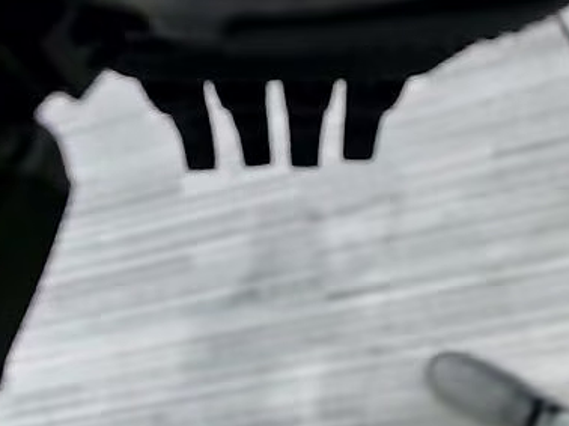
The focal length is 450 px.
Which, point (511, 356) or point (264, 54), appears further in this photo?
point (511, 356)

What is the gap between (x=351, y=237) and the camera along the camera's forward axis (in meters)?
0.63

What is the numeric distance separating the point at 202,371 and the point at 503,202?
47.0cm

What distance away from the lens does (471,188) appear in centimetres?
59.1

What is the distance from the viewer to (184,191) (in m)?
0.72

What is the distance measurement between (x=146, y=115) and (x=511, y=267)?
60.5 cm

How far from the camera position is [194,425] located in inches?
25.78

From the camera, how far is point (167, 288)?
0.70 metres

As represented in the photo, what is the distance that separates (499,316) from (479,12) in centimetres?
57.2

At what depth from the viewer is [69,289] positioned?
765 mm

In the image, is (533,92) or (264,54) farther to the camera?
(533,92)

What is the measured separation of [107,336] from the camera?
2.380ft

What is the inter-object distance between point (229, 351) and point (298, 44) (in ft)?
2.07

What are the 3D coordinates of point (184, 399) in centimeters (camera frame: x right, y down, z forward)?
(-14.1, 26.2, 66.6)

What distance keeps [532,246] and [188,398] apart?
1.656 feet

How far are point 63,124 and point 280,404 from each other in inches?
24.31

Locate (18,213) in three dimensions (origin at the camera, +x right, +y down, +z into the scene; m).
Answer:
(-0.035, 0.000, 0.061)

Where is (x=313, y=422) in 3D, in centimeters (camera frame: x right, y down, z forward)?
(3.8, 26.7, 60.5)

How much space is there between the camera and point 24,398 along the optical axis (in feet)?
2.49

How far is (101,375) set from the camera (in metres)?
0.72

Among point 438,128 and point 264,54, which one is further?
point 438,128
